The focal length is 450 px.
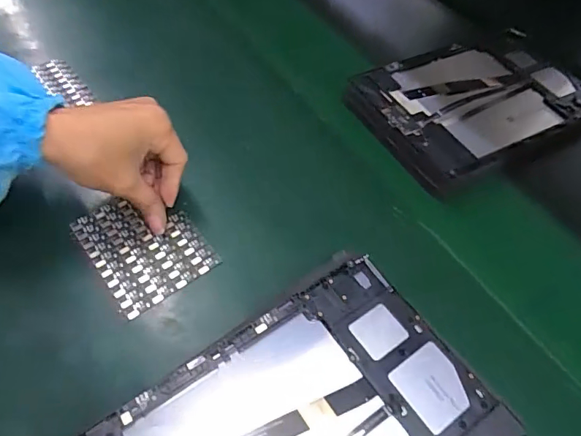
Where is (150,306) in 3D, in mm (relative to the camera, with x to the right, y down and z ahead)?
(-101, 64, 321)

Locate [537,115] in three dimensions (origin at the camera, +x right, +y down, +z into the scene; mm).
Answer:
(243, -101, 459)

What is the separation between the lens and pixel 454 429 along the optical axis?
0.916 ft

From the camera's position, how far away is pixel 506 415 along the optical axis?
283 millimetres

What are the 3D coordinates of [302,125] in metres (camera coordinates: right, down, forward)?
(0.011, -0.091, 0.440)

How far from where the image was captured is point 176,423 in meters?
0.268

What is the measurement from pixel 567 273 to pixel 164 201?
0.331 metres

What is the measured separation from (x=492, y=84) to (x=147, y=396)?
1.461 feet

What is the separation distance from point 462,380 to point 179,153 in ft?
0.802

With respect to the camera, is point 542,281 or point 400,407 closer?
point 400,407

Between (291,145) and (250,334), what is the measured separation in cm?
19.7

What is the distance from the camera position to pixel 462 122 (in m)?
0.459

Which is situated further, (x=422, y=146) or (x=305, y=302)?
(x=422, y=146)

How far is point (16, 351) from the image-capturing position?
29.8 centimetres

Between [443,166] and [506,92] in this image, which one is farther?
[506,92]

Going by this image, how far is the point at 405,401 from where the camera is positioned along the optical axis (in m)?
0.285

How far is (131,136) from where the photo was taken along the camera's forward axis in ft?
0.996

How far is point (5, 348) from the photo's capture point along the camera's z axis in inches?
11.77

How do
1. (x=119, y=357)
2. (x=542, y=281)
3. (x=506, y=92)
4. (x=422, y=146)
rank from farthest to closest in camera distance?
(x=506, y=92), (x=422, y=146), (x=542, y=281), (x=119, y=357)

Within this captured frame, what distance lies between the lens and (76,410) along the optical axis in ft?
0.923

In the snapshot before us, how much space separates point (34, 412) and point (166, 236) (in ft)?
0.477

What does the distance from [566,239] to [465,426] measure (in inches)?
8.34

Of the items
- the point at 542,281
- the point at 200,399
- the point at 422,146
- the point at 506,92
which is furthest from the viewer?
the point at 506,92
